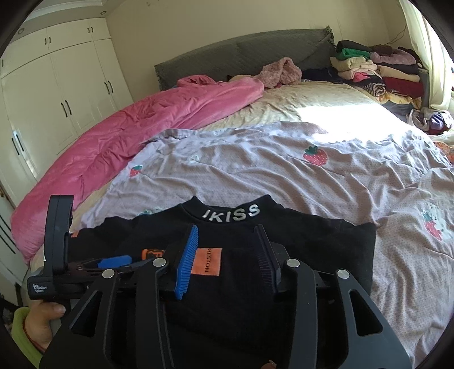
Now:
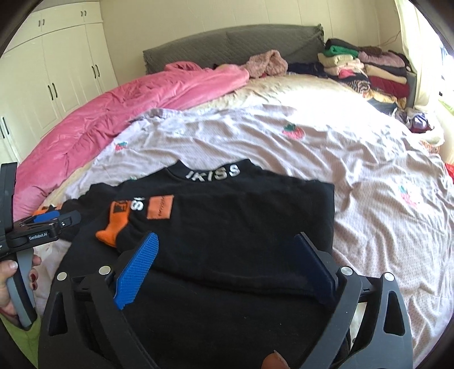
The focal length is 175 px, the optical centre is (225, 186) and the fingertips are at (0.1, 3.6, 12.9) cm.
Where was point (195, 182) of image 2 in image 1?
[212, 223]
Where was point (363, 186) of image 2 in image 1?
[390, 222]
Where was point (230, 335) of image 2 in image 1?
out of view
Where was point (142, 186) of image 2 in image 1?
[158, 223]
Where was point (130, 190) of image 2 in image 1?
[146, 227]
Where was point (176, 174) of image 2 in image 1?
[192, 213]
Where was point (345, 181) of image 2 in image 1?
[371, 217]
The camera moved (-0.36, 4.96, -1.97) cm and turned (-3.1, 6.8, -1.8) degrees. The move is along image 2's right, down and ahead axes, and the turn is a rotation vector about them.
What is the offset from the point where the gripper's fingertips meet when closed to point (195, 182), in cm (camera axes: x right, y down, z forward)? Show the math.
In image 1: (212, 223)
Lens distortion: small
With the camera's turn undone = (212, 223) rotated by (3.1, -6.8, 1.8) degrees = (190, 213)
Shift in y = 213 - 182 = 31 px
Pixels from centre = 213 - 186 = 27 px
Depth = (focal length · move down - pixels from centre · move ahead) / shift = (175 · 4.96 - 27 · (-1.97)) / 31 = (868 - (-53.19)) / 31 = 921.19 / 31 = 29.7 cm
Right of the camera = (x - centre x) · depth / focal length = (195 - 225) · 29.7 / 175 = -5.1 cm
Down from the camera = (y - centre y) · depth / focal length = (182 - 186) · 29.7 / 175 = -0.7 cm
From the fingertips = (right, down, depth) - fingertips = (-5.1, -0.7, 29.7) - (0.1, 3.6, 12.9) = (-5.2, -4.3, 16.8) cm
Between the fingers? no
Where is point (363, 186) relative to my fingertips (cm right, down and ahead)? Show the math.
In image 1: (390, 222)
Lens distortion: too large to triangulate
Depth ≈ 21.2 cm
Right of the camera ≈ 21.9 cm
Down from the camera ≈ -0.1 cm
From the fingertips = (right, down, depth) - fingertips = (21.9, -0.1, 21.2) - (0.1, 3.6, 12.9) = (21.8, -3.7, 8.3) cm
Between the fingers? no
